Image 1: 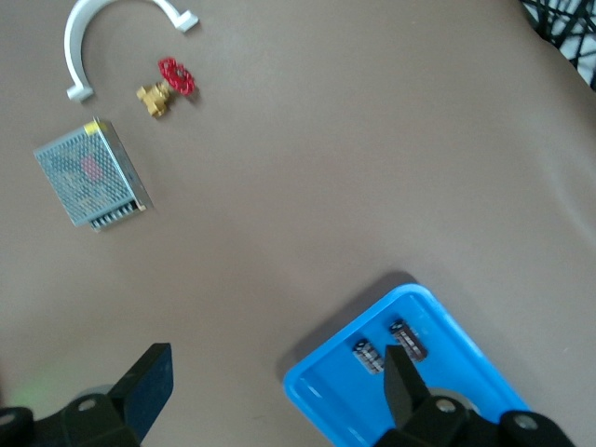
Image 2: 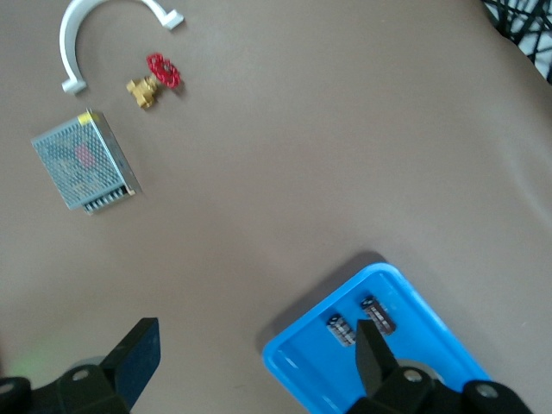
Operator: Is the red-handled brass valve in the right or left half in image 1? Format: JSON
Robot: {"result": "left"}
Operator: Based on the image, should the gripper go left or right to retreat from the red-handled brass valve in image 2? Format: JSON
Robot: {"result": "right"}
